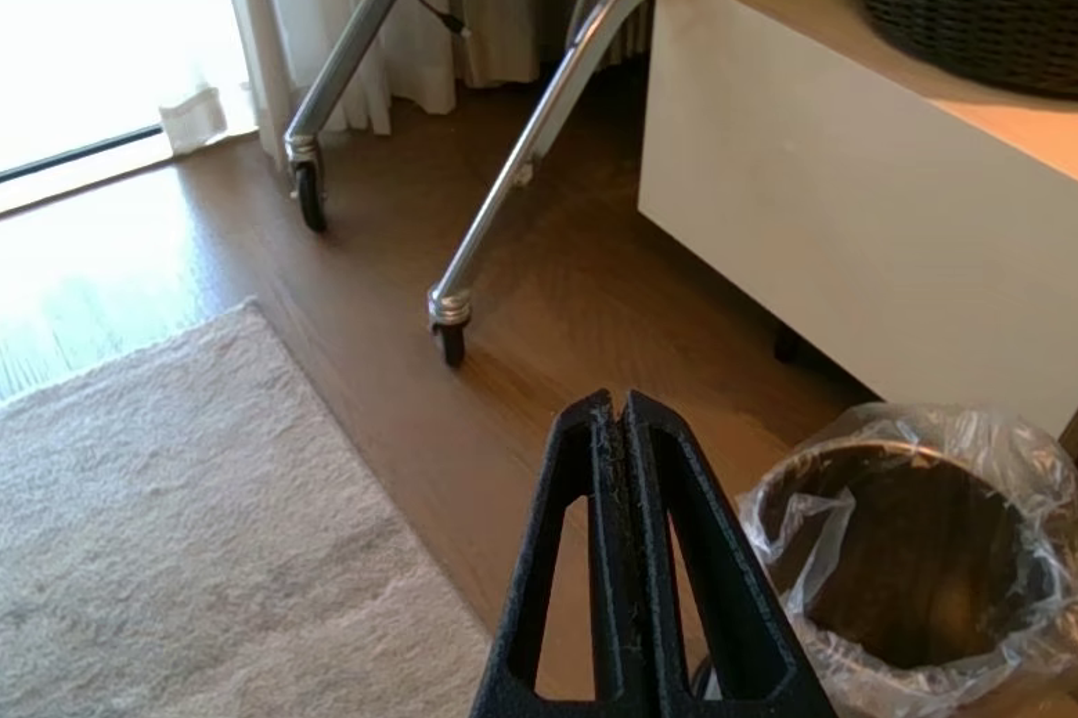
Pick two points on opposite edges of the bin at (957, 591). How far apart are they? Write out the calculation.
Actual size ≈ 23.8 cm
Edges: (861, 405), (1020, 712)
Apparent size = √((1020 − 861)² + (712 − 405)²) = 346 px
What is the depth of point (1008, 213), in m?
0.725
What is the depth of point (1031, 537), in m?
0.587
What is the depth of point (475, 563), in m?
0.957
